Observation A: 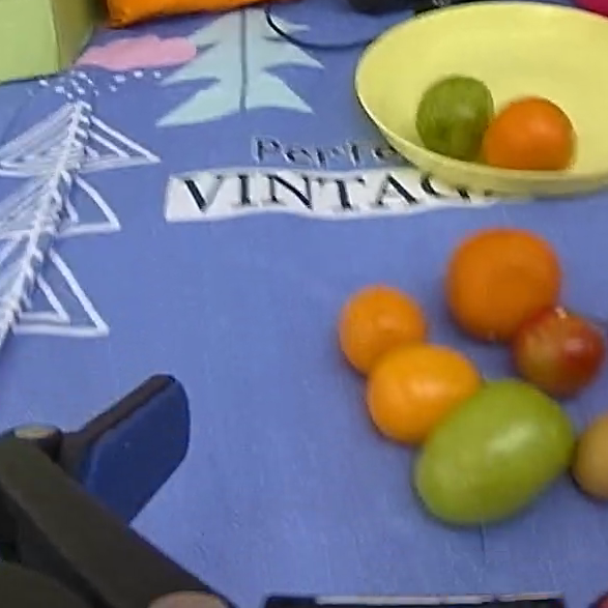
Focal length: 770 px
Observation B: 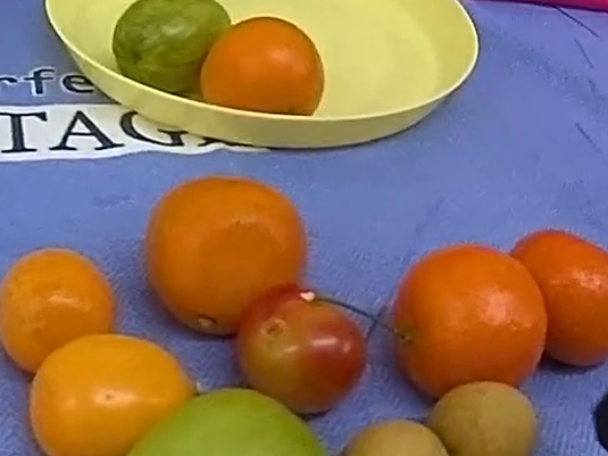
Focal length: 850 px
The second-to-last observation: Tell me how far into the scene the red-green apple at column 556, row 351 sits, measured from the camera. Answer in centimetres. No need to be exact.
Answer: 25 centimeters
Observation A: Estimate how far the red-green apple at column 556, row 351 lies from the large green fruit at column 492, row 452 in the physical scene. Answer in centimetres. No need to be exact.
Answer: 5 centimeters
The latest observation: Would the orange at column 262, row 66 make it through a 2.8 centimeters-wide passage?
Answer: no
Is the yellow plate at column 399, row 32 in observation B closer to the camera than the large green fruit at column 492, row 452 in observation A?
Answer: no
